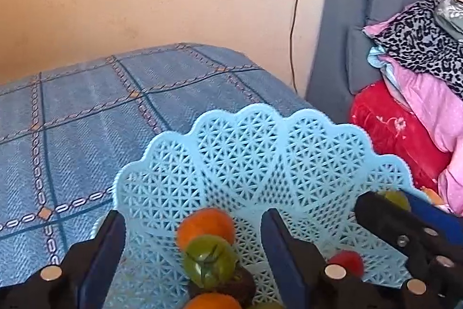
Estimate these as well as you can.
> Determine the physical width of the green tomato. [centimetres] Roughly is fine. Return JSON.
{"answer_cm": 3}
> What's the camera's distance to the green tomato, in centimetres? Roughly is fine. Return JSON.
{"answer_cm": 15}
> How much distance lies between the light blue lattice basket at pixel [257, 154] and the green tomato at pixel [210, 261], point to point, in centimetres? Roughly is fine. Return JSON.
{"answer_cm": 11}
